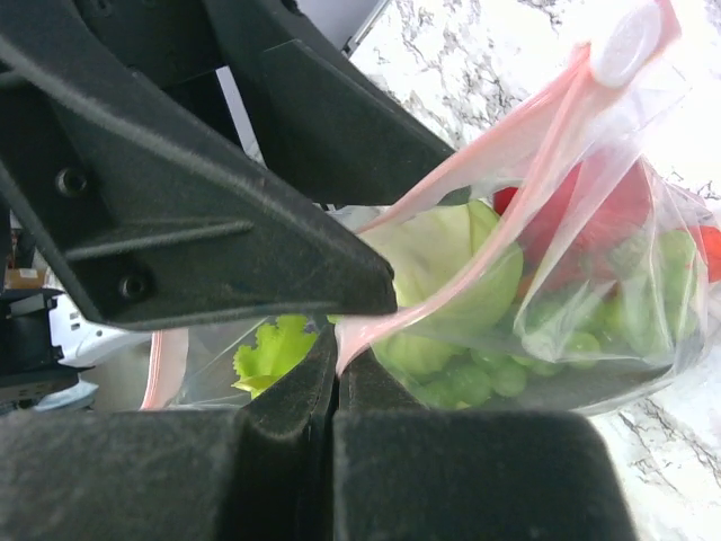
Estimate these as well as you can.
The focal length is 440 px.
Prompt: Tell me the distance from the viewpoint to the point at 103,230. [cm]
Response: 10.1 cm

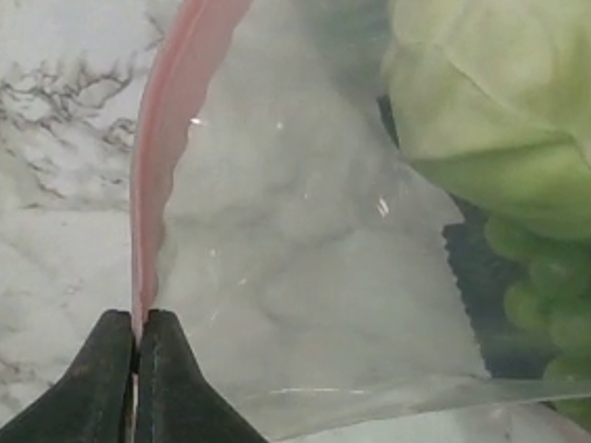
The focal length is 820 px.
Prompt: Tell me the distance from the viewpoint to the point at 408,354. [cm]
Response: 36.2 cm

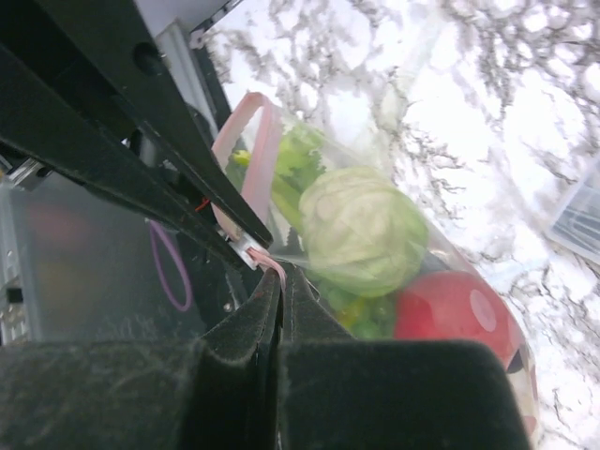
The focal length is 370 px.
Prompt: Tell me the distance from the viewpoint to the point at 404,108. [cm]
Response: 42.7 cm

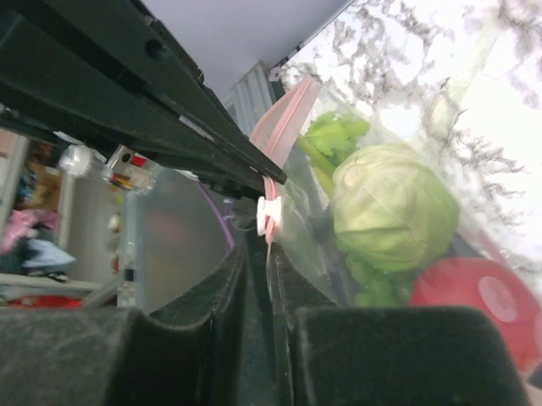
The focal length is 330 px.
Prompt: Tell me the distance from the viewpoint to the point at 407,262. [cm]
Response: 23.1 cm

